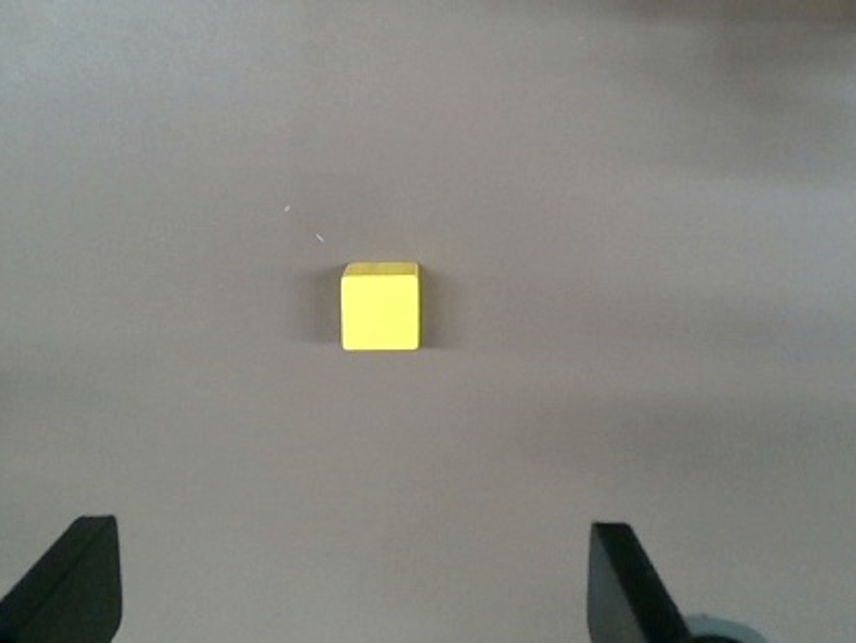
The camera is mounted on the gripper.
<question>Does the TCP fall short of the block after 20 cm along its heading?
1: Yes
2: No</question>
<answer>1</answer>
<question>aligned with the block within 3.7 cm?
1: No
2: Yes</question>
<answer>2</answer>
